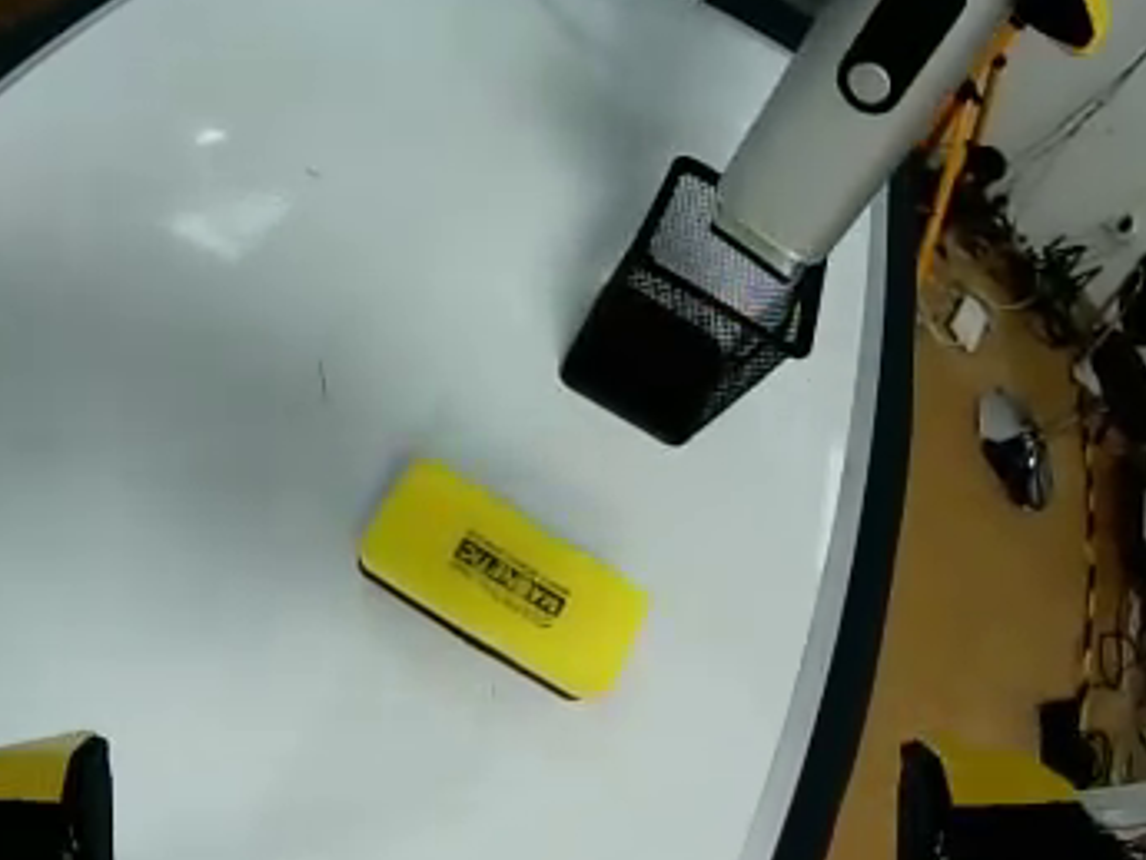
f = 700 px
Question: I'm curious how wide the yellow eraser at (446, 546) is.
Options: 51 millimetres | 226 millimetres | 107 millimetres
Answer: 51 millimetres

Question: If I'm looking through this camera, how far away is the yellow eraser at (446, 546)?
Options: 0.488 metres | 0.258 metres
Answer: 0.258 metres

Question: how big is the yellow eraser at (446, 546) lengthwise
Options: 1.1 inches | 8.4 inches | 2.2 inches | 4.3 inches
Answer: 4.3 inches

